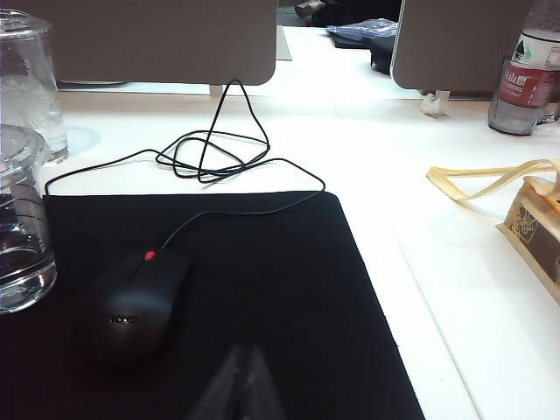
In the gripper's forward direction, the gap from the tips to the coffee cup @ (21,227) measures 0.144 meters.
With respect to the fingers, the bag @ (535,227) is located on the right.
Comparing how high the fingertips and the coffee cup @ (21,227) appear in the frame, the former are lower.
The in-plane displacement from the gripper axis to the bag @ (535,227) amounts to 0.214 meters to the right and 0.107 meters down.
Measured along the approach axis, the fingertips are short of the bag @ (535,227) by 0.219 meters.
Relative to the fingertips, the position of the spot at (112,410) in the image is lower.
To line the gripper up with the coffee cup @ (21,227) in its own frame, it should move 0.161 meters to the left and 0.061 meters down.
